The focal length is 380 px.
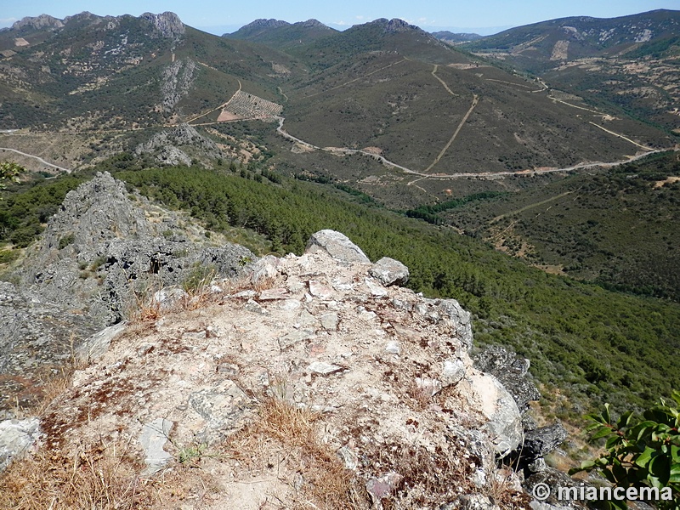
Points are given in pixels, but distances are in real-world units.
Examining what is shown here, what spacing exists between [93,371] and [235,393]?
2.56 meters

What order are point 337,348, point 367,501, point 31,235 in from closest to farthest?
point 367,501 → point 337,348 → point 31,235

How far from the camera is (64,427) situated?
212 inches

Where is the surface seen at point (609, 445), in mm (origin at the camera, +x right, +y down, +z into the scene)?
(2431, 1724, 3402)

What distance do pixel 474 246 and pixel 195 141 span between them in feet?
193

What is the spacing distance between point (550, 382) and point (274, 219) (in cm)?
2673

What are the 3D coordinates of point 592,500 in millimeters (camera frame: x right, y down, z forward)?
(3527, 3432, 5270)

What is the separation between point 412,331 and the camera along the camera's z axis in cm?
829

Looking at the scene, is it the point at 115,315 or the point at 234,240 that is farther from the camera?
the point at 234,240

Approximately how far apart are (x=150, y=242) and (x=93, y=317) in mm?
6011

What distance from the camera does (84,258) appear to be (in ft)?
58.2

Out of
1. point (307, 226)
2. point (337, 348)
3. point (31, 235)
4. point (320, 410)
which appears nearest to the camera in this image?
point (320, 410)

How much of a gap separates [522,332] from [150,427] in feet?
100

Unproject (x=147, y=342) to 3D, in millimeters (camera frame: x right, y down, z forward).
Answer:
(-3689, 1670, 7215)

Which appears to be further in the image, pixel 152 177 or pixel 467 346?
pixel 152 177

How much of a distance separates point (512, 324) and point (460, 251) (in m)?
28.9

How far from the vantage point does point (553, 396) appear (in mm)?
22875

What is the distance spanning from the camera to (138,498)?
14.8 ft

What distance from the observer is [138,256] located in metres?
16.3

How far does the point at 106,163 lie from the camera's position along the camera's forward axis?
2461 inches

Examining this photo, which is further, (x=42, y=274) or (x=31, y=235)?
(x=31, y=235)

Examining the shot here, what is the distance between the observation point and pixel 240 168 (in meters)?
68.3

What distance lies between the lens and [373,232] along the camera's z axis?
47.3 meters
